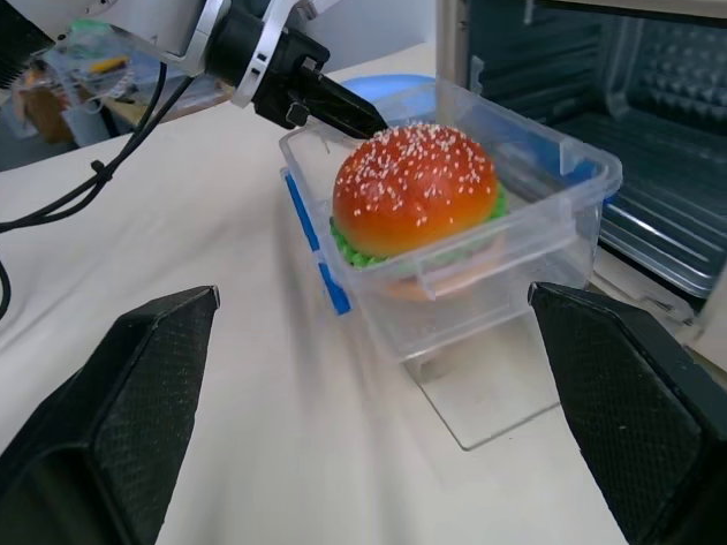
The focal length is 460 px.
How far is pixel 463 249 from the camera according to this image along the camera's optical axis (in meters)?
0.20

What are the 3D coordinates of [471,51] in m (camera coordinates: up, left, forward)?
(0.174, -0.085, 0.354)

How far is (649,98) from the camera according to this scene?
1.363 ft

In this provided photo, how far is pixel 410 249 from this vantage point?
0.721 ft

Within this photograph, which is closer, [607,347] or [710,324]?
[607,347]

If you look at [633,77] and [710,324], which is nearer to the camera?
[710,324]

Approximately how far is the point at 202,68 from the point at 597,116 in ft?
1.18

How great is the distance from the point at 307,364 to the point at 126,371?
222mm

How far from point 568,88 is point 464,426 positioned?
34.1 cm

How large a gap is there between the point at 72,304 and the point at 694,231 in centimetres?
45.5

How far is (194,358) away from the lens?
0.283 feet

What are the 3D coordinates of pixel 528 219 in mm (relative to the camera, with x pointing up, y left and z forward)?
(23, -71, 196)

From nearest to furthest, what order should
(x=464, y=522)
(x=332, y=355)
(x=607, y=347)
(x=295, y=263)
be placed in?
1. (x=607, y=347)
2. (x=464, y=522)
3. (x=332, y=355)
4. (x=295, y=263)

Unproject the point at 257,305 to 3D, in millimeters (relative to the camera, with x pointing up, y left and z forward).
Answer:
(-24, 78, 330)

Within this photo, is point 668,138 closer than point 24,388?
No

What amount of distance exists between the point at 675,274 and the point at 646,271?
0.047 ft

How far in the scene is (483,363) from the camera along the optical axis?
0.863 feet

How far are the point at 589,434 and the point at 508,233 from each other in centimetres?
12.9

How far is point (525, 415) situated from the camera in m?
0.23

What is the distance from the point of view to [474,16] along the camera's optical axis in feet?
1.11

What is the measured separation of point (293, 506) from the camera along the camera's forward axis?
0.21 metres

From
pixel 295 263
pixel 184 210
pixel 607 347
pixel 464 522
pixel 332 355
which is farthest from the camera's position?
pixel 184 210

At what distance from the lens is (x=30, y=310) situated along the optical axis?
14.18 inches
